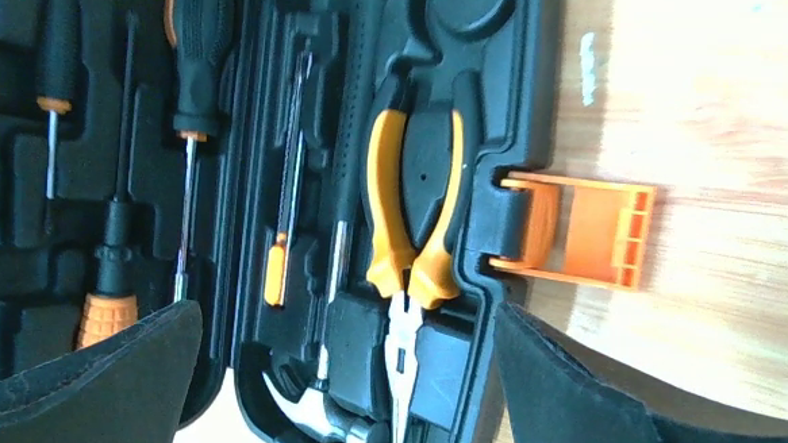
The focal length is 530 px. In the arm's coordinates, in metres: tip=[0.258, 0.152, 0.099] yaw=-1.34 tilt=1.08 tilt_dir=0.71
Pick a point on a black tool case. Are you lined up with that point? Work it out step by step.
Black tool case: pixel (439, 7)
Spot straight below the gripper: (478, 300)
Offset right in the image: about -0.011 m
Offset up in the image: about 0.118 m
Image right, in the arm's axes = (cos(yaw), sin(yaw)) = (cos(-1.34), sin(-1.34)) = (0.229, -0.973)
Image up, in the arm's axes = (-sin(yaw), cos(yaw)) = (0.973, 0.229)
Move = offset right * image right + offset up * image up = -0.011 * (0.229, -0.973) + 0.118 * (0.973, 0.229) = (0.112, 0.038) m
Goal = tip + move = (0.258, 0.152) + (0.112, 0.038) = (0.370, 0.190) m
Distance to move = sqrt(0.112^2 + 0.038^2) = 0.118 m
Lined up (within 0.02 m)? 0.118 >= 0.02, so no
